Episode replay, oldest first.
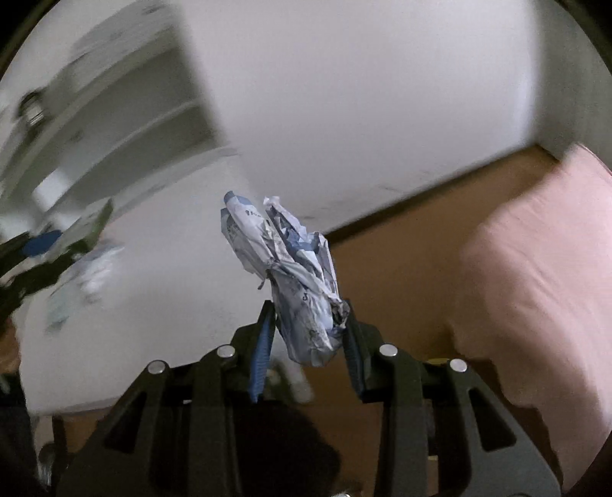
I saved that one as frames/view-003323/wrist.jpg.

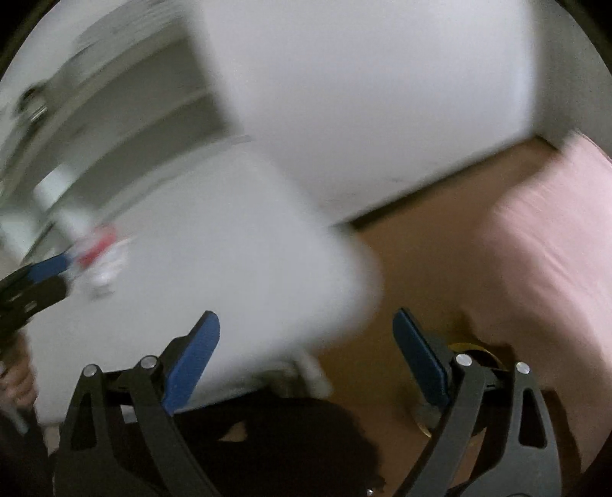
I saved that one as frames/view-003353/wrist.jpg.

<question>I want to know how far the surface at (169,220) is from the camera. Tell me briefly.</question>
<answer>Around 26.8 centimetres.</answer>
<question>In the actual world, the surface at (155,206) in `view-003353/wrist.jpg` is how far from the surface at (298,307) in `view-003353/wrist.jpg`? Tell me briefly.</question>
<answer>Roughly 30.5 centimetres in a straight line.</answer>
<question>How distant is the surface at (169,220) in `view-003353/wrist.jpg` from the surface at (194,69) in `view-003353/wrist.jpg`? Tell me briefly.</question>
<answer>Approximately 42.7 centimetres.</answer>
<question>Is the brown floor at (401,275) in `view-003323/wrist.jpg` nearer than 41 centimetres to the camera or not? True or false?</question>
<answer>false</answer>
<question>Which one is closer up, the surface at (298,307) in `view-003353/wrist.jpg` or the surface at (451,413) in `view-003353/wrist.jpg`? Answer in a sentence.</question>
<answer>The surface at (451,413) in `view-003353/wrist.jpg` is the nearer one.</answer>
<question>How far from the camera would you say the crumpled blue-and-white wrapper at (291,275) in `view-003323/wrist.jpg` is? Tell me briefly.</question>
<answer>Maybe 11.2 centimetres.</answer>
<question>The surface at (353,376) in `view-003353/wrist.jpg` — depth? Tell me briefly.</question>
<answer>66.2 centimetres from the camera.</answer>
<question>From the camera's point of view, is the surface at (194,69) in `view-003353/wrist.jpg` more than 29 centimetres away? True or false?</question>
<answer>true</answer>
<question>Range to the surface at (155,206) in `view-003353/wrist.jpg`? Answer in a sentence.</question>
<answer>The depth is 31.1 centimetres.</answer>
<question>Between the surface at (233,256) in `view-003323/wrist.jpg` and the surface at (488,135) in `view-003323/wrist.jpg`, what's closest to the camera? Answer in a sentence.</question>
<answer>The nearer one is the surface at (233,256) in `view-003323/wrist.jpg`.</answer>
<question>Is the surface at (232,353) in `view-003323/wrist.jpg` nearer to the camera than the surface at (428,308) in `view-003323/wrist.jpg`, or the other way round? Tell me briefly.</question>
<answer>The surface at (232,353) in `view-003323/wrist.jpg`, I think.</answer>
